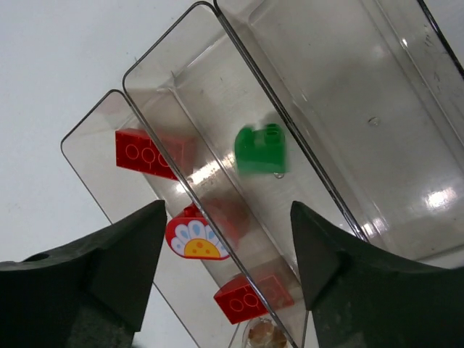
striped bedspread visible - no
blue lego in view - no
